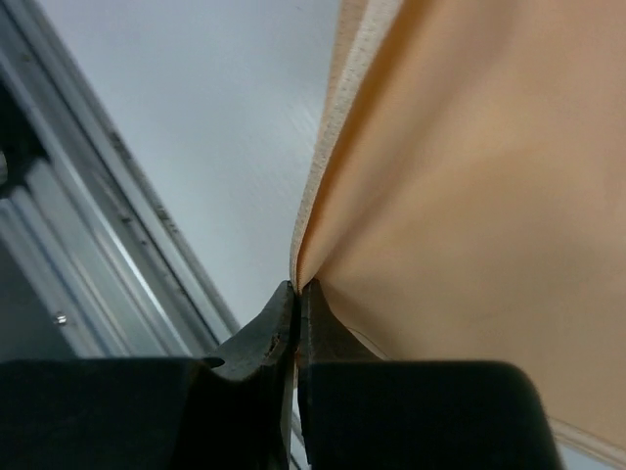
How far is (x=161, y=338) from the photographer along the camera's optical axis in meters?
0.23

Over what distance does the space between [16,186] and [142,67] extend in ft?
0.42

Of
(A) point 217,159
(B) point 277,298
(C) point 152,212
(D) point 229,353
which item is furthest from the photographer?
(C) point 152,212

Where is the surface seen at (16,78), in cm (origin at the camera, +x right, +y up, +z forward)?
(-17.1, 9.1, 21.9)

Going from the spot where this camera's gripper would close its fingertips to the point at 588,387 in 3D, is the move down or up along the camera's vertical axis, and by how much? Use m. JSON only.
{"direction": "down", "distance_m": 0.036}

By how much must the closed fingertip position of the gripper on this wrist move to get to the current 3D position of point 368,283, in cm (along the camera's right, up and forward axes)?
(2.7, 0.1, 0.6)

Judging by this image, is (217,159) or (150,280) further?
(150,280)

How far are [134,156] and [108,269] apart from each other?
2.88 inches

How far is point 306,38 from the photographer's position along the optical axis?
0.502ft

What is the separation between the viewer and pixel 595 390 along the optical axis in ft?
0.47

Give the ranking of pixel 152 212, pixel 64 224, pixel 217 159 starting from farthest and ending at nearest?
pixel 64 224, pixel 152 212, pixel 217 159

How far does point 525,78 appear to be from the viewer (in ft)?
0.43

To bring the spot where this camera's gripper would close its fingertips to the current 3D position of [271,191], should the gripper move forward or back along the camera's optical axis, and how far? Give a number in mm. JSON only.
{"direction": "forward", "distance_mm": 27}

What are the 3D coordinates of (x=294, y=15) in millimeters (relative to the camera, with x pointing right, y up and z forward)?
(-8, 88, 153)

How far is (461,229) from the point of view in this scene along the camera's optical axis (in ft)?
0.47

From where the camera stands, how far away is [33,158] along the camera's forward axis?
22.9 cm

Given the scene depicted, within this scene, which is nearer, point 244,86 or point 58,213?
point 244,86

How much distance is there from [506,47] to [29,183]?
26.6cm

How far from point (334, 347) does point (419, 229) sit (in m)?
0.08

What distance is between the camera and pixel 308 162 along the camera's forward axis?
6.50 inches

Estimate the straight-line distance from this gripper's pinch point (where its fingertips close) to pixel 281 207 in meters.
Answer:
0.04

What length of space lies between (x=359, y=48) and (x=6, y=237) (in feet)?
0.84

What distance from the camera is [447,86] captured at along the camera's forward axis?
13.4 cm

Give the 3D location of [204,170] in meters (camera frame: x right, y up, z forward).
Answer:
(-0.053, 0.032, 0.187)

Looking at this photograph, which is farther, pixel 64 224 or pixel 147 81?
pixel 64 224

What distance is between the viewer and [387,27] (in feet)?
0.42
